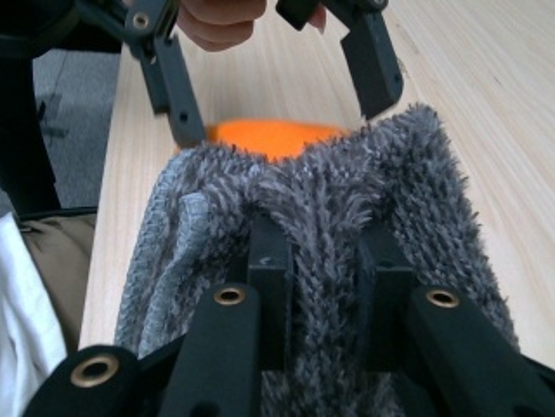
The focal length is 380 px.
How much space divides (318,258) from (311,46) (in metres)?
0.346

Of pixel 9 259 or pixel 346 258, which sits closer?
pixel 346 258

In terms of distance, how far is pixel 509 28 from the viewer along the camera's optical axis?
1.335 ft

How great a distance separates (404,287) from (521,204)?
23.9 centimetres

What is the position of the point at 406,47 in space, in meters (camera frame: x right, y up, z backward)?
(0.130, 0.162, -0.379)

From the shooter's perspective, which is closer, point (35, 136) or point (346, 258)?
point (346, 258)

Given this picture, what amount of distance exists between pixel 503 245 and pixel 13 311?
1.117 feet

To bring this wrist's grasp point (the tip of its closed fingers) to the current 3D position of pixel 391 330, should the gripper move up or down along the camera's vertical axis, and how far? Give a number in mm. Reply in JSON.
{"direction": "down", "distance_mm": 17}

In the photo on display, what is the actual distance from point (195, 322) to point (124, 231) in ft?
0.657

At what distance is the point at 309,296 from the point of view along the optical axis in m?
0.078

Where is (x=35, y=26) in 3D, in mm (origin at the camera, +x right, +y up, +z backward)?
(-190, 142, -293)

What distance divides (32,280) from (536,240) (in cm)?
36.3

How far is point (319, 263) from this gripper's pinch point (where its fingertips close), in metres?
0.034

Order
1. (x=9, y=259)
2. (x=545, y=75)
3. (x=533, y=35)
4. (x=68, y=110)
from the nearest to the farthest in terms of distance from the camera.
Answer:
(x=9, y=259)
(x=545, y=75)
(x=533, y=35)
(x=68, y=110)

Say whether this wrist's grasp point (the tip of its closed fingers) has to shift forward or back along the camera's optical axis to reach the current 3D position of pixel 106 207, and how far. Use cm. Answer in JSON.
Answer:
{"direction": "forward", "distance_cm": 14.0}

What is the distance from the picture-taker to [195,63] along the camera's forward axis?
35.5 cm

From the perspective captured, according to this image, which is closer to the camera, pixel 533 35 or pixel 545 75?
pixel 545 75

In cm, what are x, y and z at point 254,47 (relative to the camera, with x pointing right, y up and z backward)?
(-2.3, 15.9, -37.2)

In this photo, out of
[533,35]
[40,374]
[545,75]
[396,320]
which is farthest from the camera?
[533,35]

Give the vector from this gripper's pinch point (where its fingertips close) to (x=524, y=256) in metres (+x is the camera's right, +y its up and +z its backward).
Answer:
(0.147, -0.023, -0.123)

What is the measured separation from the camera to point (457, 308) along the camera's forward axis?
0.065 meters

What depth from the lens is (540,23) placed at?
415mm

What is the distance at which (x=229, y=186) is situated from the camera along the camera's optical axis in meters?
0.086

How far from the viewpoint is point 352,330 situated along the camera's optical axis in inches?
3.14

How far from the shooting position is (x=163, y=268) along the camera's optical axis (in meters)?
0.091

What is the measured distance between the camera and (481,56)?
37.2 centimetres

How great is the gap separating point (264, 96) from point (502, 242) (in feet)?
0.700
